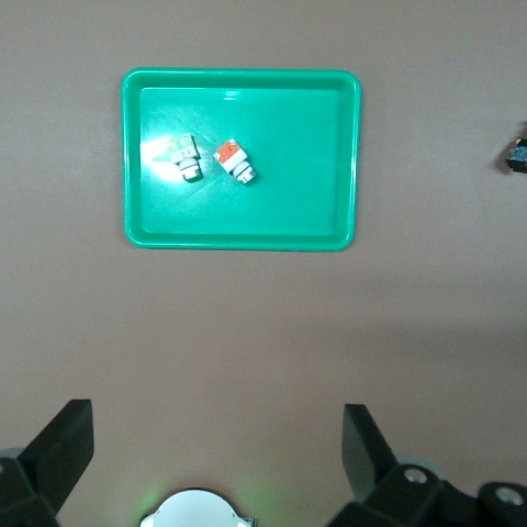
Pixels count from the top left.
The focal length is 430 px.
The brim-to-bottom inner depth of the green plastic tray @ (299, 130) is 0.022 m.
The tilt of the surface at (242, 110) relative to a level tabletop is 0 degrees.
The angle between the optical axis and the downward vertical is 9 degrees.
